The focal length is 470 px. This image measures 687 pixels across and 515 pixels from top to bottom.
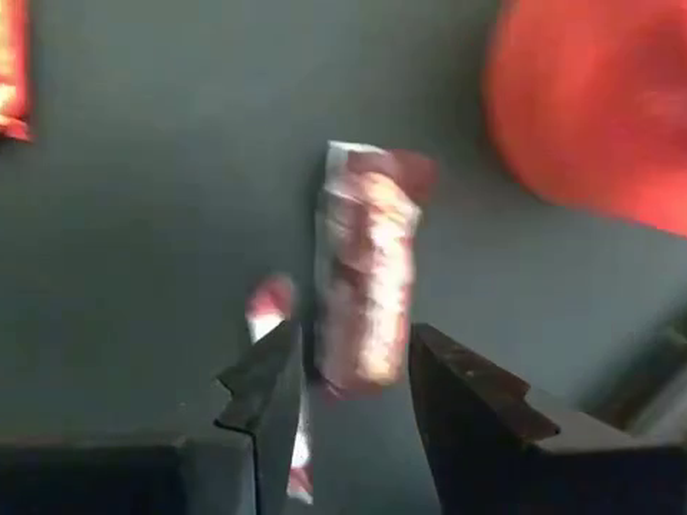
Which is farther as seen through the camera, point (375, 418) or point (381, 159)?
point (375, 418)

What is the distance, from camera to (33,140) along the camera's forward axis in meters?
0.14

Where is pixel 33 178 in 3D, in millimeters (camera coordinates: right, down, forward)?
(-99, -26, 143)

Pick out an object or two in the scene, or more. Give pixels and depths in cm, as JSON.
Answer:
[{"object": "brown-red bar", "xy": [364, 258], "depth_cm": 16.6}, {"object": "pinkish stick", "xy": [271, 299], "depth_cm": 17.2}]

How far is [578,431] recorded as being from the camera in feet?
0.20

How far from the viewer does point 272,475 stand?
0.241 feet

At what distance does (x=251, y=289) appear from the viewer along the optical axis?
174 mm

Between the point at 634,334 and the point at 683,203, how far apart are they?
0.14m

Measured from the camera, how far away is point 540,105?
170mm

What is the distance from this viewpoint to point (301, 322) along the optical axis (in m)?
0.18

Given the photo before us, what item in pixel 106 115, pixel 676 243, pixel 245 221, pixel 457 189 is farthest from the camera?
pixel 676 243

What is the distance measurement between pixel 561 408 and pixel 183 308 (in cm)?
13.3

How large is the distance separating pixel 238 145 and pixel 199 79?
25 mm

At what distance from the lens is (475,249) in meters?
0.21

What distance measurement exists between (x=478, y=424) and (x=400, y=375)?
0.14 m

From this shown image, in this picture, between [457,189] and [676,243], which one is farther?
[676,243]

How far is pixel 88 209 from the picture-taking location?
0.492 ft

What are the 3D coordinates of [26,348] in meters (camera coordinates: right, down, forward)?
(-0.107, 0.031, 0.150)
